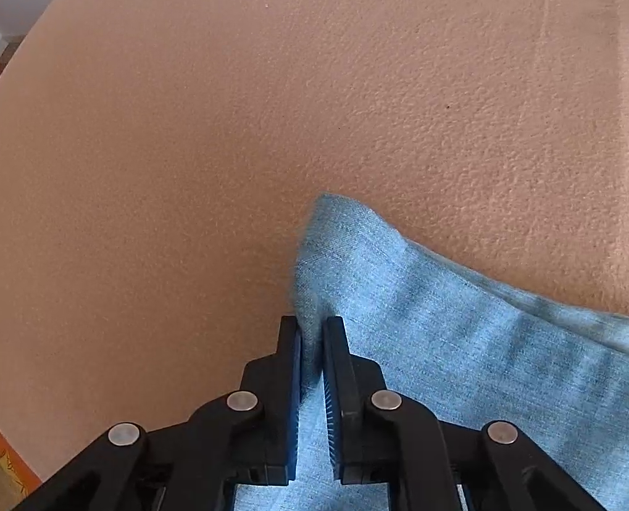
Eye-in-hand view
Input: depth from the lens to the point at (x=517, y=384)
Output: Somewhere near 12.5cm.
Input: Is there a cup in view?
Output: No, there is no cup in view.
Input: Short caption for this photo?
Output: Black gripper holding blue fabric
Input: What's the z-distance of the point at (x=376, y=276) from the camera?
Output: I'd estimate 13.9cm.
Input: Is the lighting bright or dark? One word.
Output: Bright
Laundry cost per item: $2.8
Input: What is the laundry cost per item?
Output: The laundry cost is $2.8 per item.
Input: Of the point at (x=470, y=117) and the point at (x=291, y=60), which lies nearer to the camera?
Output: The point at (x=470, y=117), it seems.
